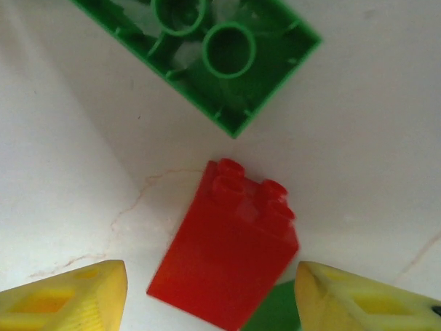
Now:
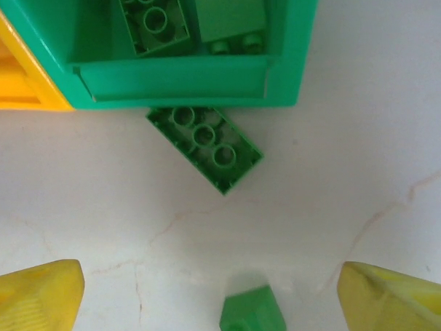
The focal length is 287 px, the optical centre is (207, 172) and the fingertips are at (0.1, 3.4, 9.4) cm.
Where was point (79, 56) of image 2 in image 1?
out of view
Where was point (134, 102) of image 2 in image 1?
out of view
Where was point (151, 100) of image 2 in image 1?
out of view
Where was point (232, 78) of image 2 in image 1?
out of view
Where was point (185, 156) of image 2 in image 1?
[144, 62]
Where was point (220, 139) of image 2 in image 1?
[217, 10]
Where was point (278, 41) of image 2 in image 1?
out of view
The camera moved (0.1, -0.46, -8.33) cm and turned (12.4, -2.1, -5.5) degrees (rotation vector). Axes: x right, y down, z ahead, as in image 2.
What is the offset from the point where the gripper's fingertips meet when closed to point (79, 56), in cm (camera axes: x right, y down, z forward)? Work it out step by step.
Match in image 1: out of view, so can't triangulate
Depth ≈ 14.4 cm
Right of the camera = (x - centre x) * depth / focal length = (79 - 207) * 14.4 / 287 = -6.4 cm
Down from the camera = (y - centre y) * depth / focal length = (56 - 172) * 14.4 / 287 = -5.8 cm
From the fingertips = (right, down, depth) - fingertips = (-6.4, -5.8, 14.4) - (0.1, 3.4, 9.4) = (-6.5, -9.2, 5.0) cm
Between the fingers? no
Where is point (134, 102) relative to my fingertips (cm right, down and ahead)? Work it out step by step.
Match in image 1: out of view, so can't triangulate
Depth ≈ 14.9 cm
Right of the camera = (x - centre x) * depth / focal length = (134 - 207) * 14.9 / 287 = -3.8 cm
Down from the camera = (y - centre y) * depth / focal length = (102 - 172) * 14.9 / 287 = -3.6 cm
From the fingertips = (right, down, depth) - fingertips = (-3.8, -3.6, 14.9) - (0.1, 3.4, 9.4) = (-3.9, -7.0, 5.5) cm
Between the fingers? no
